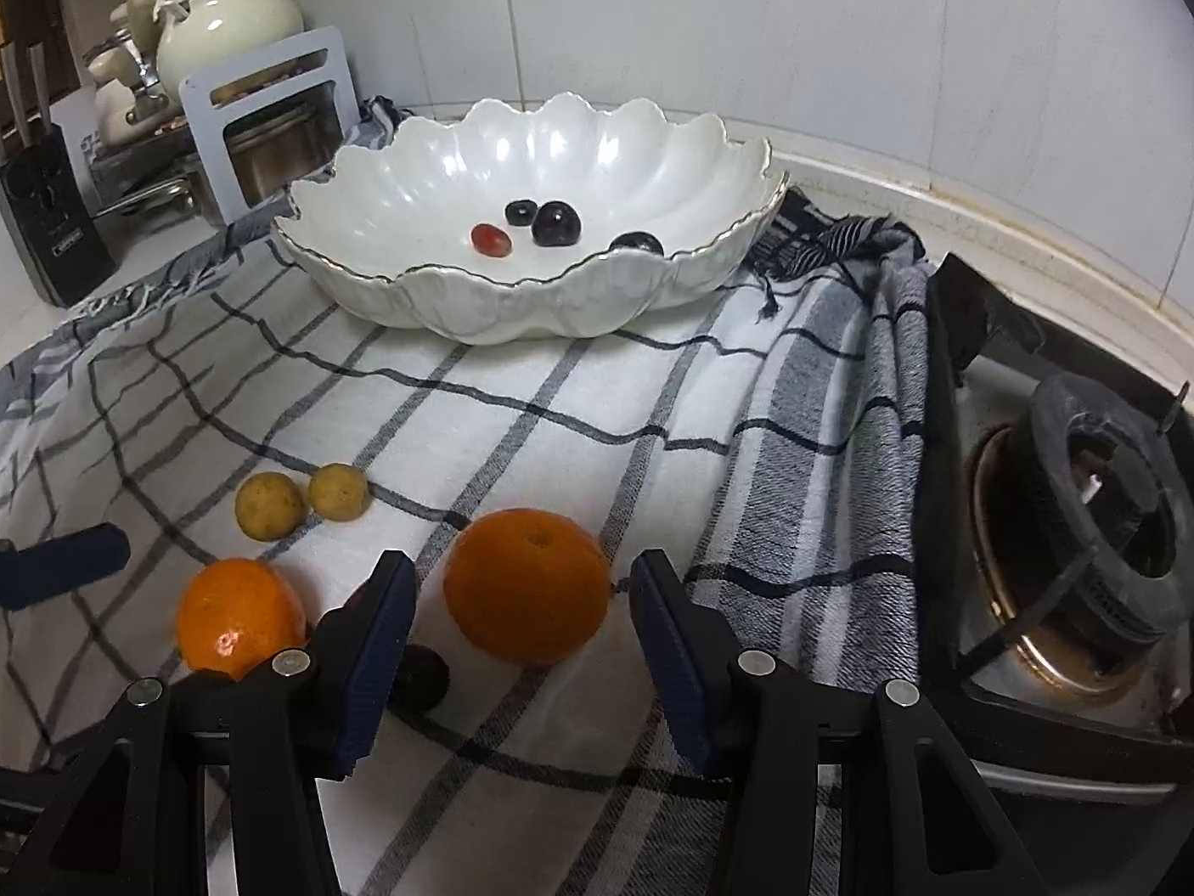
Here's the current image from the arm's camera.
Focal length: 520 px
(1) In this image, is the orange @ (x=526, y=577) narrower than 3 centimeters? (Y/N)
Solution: N.
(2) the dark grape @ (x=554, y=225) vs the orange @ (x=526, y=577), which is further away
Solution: dark grape
